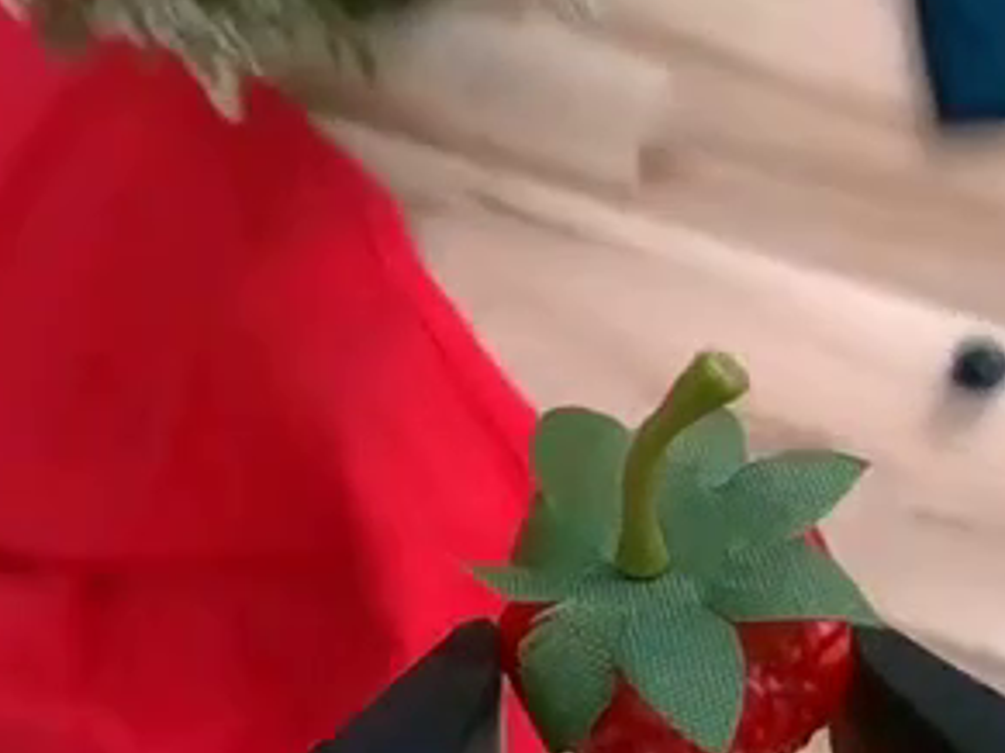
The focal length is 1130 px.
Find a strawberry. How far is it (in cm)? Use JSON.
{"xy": [682, 613], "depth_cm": 9.5}
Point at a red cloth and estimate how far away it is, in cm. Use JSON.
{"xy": [15, 423], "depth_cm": 34.5}
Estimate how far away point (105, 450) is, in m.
0.337
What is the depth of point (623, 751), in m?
0.095
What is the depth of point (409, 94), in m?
0.345
